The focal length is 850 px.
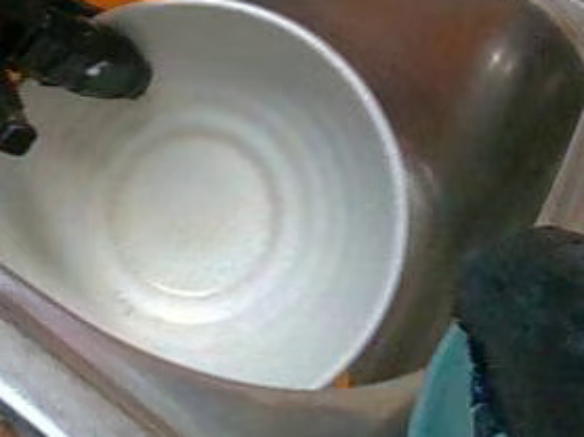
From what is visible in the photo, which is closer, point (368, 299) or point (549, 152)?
point (368, 299)

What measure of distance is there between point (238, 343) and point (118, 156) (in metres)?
0.099

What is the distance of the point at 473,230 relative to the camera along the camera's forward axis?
0.458 meters

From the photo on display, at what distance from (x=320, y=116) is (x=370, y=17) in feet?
0.657

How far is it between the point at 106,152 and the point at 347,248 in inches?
4.52

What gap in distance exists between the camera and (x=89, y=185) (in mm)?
372

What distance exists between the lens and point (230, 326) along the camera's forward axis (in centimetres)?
36.6

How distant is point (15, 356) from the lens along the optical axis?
20.4 cm

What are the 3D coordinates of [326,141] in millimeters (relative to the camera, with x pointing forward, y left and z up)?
(362, -13, 32)

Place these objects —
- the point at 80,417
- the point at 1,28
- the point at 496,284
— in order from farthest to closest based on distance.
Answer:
the point at 1,28
the point at 80,417
the point at 496,284

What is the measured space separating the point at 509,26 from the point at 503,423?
0.419 metres

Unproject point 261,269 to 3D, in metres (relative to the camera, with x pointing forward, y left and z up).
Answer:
(0.374, 0.014, -0.022)

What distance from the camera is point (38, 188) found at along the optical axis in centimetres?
35.4

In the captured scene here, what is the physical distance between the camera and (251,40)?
1.160ft

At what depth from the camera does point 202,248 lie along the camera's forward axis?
380mm

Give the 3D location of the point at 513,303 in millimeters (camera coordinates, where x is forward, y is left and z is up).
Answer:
(95, -23, -9)

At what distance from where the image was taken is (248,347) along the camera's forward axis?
35.6 cm

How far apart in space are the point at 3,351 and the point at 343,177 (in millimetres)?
187

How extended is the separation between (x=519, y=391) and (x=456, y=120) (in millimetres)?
424

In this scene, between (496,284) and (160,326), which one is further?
(160,326)

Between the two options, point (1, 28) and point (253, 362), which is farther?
point (253, 362)

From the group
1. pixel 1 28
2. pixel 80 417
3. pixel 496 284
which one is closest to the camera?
pixel 496 284

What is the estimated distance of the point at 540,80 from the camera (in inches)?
18.13
